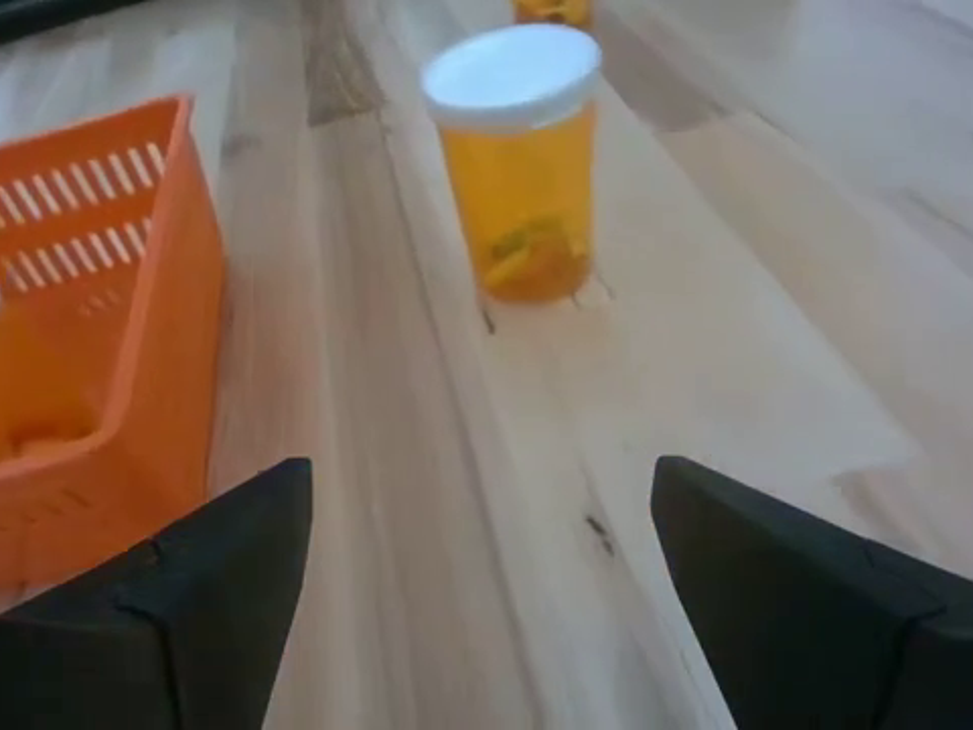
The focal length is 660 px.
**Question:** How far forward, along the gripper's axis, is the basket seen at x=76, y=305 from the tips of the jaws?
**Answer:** Roughly 14.6 centimeters.

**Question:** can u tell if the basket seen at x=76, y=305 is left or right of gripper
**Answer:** Confirmed: left.

